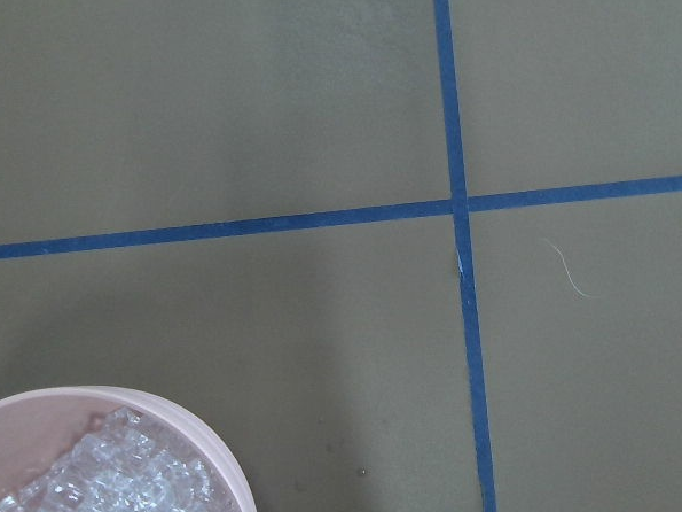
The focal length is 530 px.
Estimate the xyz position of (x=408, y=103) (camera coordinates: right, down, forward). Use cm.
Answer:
(4.6, -10.3, 35.9)

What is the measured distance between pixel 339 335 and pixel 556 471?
16.8 centimetres

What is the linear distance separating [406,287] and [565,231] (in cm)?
11.1

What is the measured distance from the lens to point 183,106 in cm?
36.8

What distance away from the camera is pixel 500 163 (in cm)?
35.5

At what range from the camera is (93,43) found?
37.3 cm

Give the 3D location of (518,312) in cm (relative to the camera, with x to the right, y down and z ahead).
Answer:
(11.8, 3.8, 35.3)

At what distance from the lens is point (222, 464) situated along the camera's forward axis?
279 millimetres

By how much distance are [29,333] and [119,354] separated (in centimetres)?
6.8

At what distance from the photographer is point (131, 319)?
36.9cm

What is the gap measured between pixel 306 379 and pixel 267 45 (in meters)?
0.23

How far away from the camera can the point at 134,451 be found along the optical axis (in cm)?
33.1

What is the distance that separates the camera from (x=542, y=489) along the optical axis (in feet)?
1.15

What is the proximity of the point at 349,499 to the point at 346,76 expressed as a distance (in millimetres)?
287

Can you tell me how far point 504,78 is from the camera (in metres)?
0.35

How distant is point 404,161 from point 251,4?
15.2 cm

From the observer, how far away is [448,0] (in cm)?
35.8

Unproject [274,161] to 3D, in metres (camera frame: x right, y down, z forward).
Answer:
(-0.046, -0.065, 0.364)

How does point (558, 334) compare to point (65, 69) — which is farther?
point (65, 69)
